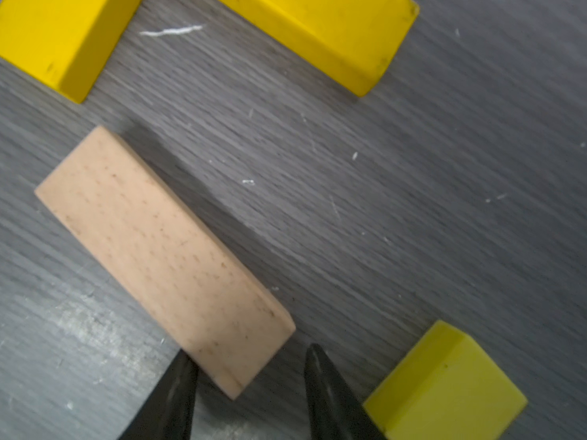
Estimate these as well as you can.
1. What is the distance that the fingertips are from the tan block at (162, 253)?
About 4.9 centimeters straight-line.
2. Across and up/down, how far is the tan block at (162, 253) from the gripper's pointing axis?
Move 3.1 centimeters left and 3.8 centimeters up.
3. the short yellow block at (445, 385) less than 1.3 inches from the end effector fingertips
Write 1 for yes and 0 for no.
0
